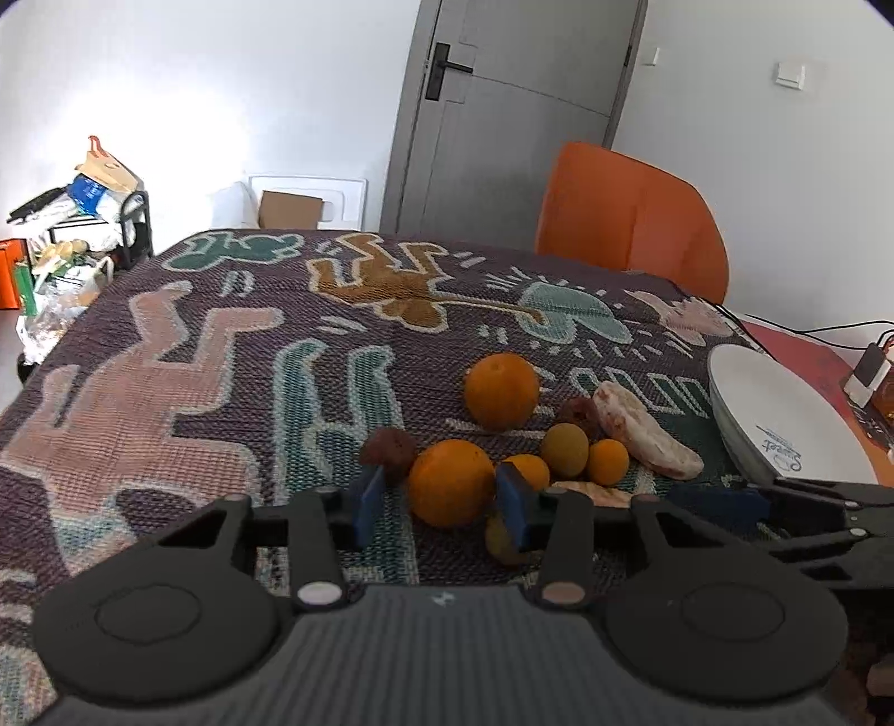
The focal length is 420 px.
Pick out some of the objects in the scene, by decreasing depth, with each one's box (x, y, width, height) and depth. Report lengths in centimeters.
1. brown cardboard box: [259, 191, 65, 39]; 140.2 cm
2. gray door: [397, 0, 241, 249]; 127.7 cm
3. black metal cart: [17, 190, 137, 194]; 117.1 cm
4. orange chair: [535, 142, 194, 161]; 68.9 cm
5. beige oblong food: [593, 381, 111, 99]; 22.6 cm
6. brown round fruit: [554, 397, 49, 44]; 22.3 cm
7. brown round fruit: [540, 423, 49, 56]; 20.0 cm
8. beige oblong food: [553, 481, 79, 27]; 18.3 cm
9. brown round fruit: [359, 427, 58, 58]; 17.2 cm
10. brown round fruit: [485, 514, 46, 53]; 15.2 cm

